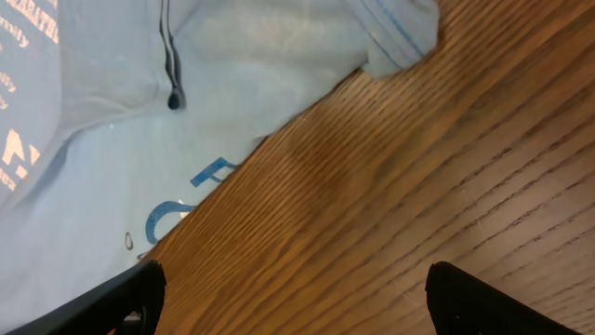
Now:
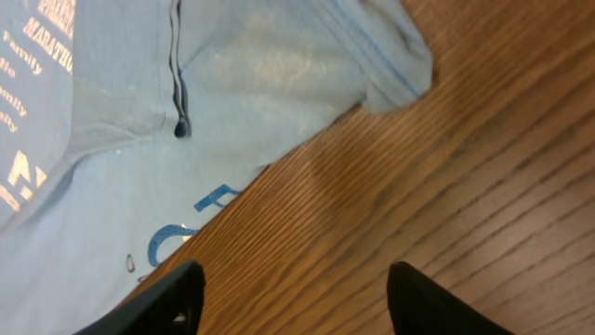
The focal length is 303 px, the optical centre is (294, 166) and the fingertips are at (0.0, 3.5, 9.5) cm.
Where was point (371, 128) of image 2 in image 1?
[372, 95]
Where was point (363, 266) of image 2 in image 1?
[363, 240]
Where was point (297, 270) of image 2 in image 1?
[296, 245]
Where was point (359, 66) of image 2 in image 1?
[360, 21]
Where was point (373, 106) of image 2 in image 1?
[374, 68]
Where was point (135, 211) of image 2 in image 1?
[131, 188]
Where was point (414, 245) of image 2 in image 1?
[415, 218]
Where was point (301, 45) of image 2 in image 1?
[298, 3]
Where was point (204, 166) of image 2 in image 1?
[199, 139]
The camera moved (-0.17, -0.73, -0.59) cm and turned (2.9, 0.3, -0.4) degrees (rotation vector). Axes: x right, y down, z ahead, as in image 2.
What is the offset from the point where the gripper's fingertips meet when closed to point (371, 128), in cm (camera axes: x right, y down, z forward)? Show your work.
Match in image 1: (372, 95)
Lens distortion: small
Corrected for the turn = (372, 95) rotated by (-2.9, -0.3, 0.4) degrees = (370, 112)
Parallax in y = 112 - 128 = -16 px
Pixels from centre = 112 - 166 = -54 px
Depth = (focal length × move down - pixels from centre × move ahead) / parallax = (303 × (-0.73) - (-54) × (-0.59)) / (-16) = (-221.19 - 31.86) / (-16) = -253.05 / (-16) = 15.8 cm
Right of the camera = (x - centre x) × depth / focal length = (371 - 294) × 15.8 / 303 = 4.0 cm
Down from the camera = (y - centre y) × depth / focal length = (128 - 166) × 15.8 / 303 = -2.0 cm
Offset = (right, down, depth) - fingertips = (4.0, -2.0, 15.8) - (0.0, 3.5, 9.5) = (4.0, -5.5, 6.3) cm
Between the fingers? no
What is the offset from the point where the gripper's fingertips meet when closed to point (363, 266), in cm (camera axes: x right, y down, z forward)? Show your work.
Match in image 1: (363, 240)
Lens distortion: small
Corrected for the turn = (363, 240) rotated by (-2.9, -0.3, 0.4) degrees = (362, 257)
Parallax in y = 257 - 266 = -9 px, too small to triangulate
Estimated depth ≈ 17.3 cm
Right of the camera = (x - centre x) × depth / focal length = (363 - 294) × 17.3 / 303 = 3.9 cm
Down from the camera = (y - centre y) × depth / focal length = (266 - 166) × 17.3 / 303 = 5.7 cm
Offset = (right, down, depth) - fingertips = (3.9, 5.7, 17.3) - (0.0, 3.5, 9.5) = (3.9, 2.2, 7.8) cm
Between the fingers? no
